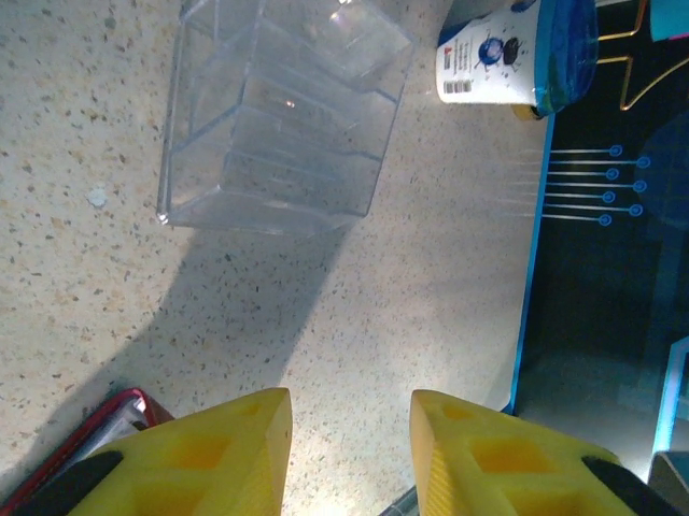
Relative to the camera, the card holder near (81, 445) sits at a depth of 18.2 cm.
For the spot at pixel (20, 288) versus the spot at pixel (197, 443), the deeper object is the spot at pixel (20, 288).
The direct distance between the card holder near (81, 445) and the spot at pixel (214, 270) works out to 9.9 cm.
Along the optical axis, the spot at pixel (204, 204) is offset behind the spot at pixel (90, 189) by 4.1 cm.
